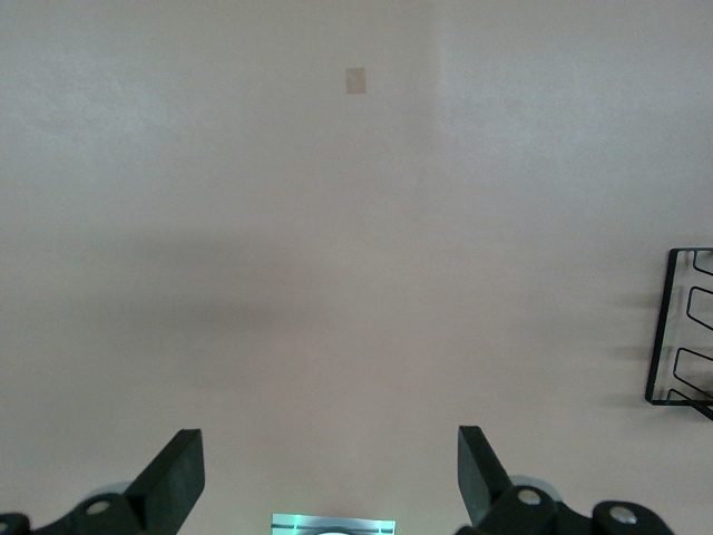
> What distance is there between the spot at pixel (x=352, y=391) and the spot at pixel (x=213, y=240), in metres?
0.287 m
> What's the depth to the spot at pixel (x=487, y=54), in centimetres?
51.9 cm
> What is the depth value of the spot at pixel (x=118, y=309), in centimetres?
59.9 cm
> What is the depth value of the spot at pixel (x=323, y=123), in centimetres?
54.0 cm
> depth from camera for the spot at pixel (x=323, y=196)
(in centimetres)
56.1 cm
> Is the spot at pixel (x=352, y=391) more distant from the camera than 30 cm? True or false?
true
